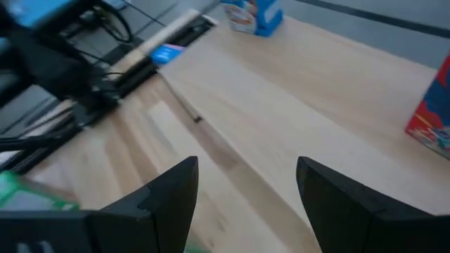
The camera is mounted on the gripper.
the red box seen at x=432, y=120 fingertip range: 14.8 centimetres
